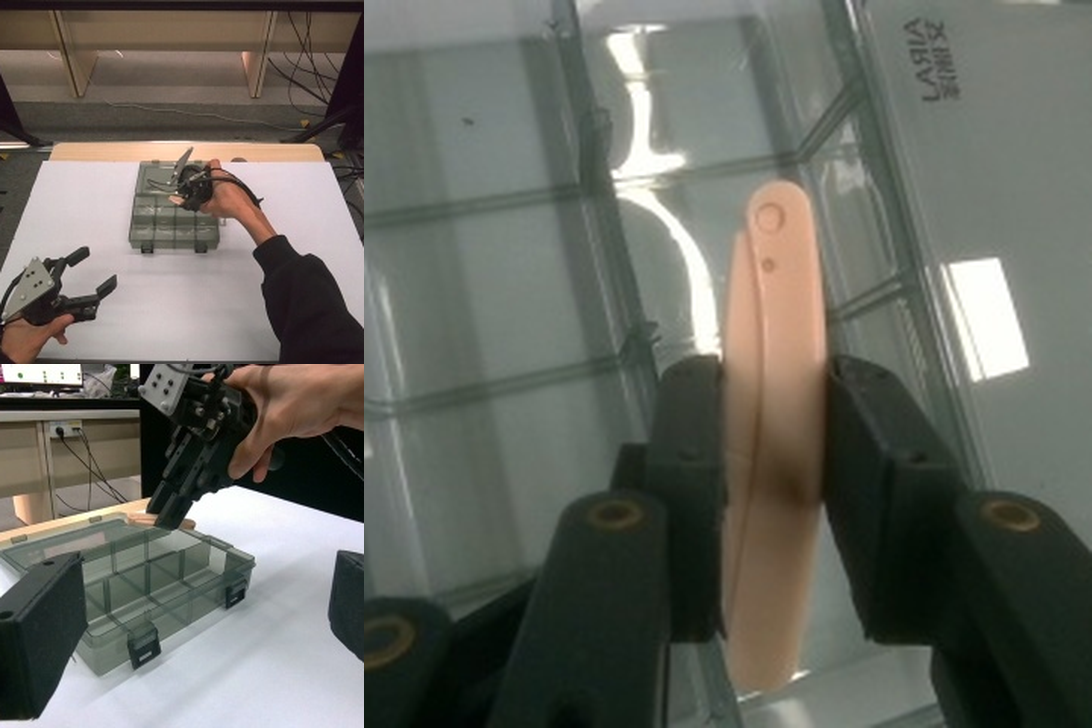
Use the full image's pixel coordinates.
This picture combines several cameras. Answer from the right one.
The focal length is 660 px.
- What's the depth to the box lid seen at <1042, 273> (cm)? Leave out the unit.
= 20
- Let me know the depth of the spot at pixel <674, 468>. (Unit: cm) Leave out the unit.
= 7
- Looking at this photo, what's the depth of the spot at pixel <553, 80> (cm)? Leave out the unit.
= 18
